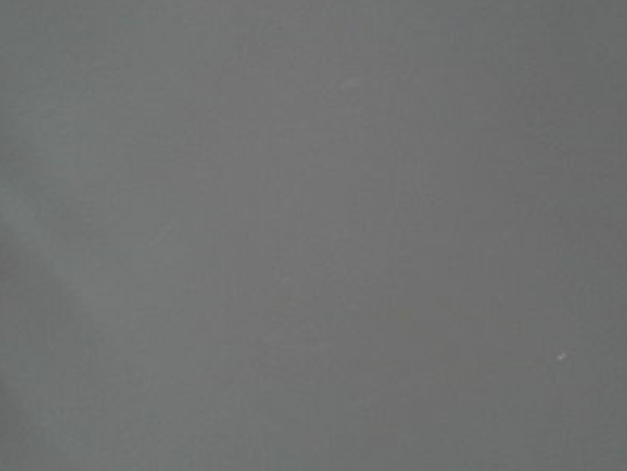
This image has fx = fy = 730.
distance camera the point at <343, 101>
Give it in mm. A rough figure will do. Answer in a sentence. The depth at the point at <343, 101> is 257 mm.
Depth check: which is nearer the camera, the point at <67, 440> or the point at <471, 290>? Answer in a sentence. In the comparison between the point at <67, 440> and the point at <471, 290>, the closer to the camera is the point at <471, 290>.
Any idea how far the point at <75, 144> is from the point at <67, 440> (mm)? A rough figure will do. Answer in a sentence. The point at <67, 440> lies at a distance from the point at <75, 144> of about 117 mm.
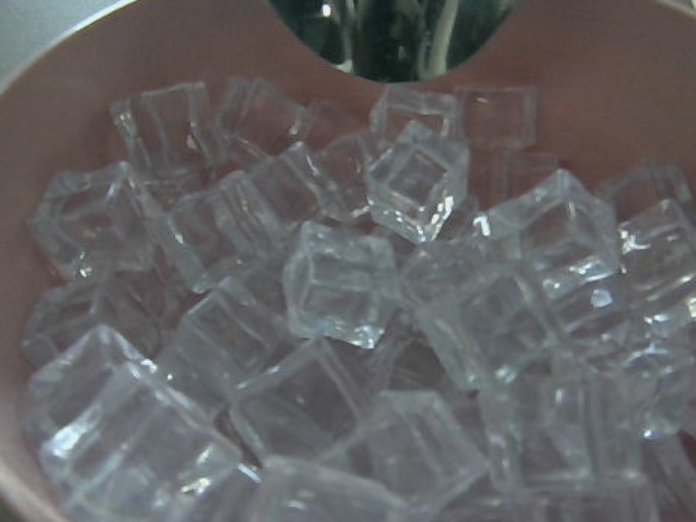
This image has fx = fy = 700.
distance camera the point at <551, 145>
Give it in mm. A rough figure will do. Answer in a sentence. The depth at the point at <551, 145> is 230 mm.
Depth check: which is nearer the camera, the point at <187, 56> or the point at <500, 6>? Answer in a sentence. In the comparison between the point at <187, 56> and the point at <500, 6>, the closer to the camera is the point at <500, 6>.
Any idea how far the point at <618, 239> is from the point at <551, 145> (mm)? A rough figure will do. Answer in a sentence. The point at <551, 145> lies at a distance from the point at <618, 239> of about 52 mm.
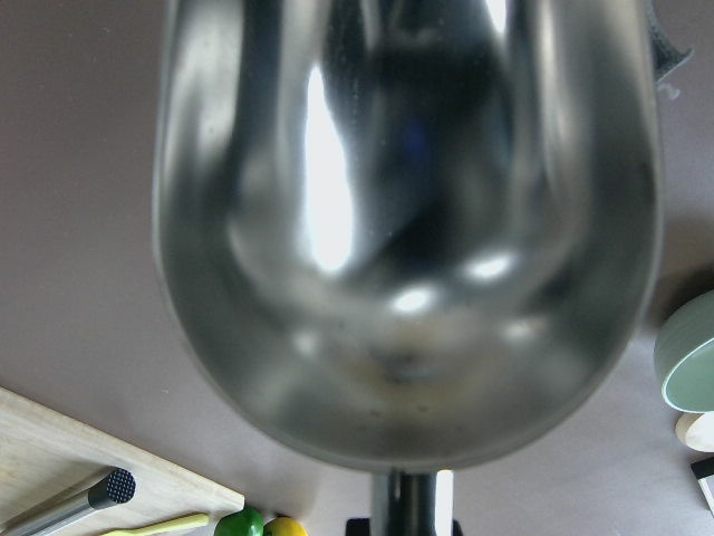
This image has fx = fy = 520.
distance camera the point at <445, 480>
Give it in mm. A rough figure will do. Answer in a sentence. The depth at the point at <445, 480> is 122 mm.
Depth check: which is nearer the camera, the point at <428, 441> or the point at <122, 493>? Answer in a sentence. In the comparison between the point at <428, 441> and the point at <122, 493>, the closer to the camera is the point at <428, 441>.
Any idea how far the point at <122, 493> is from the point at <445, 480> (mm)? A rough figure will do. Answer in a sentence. The point at <445, 480> lies at a distance from the point at <122, 493> of about 472 mm.
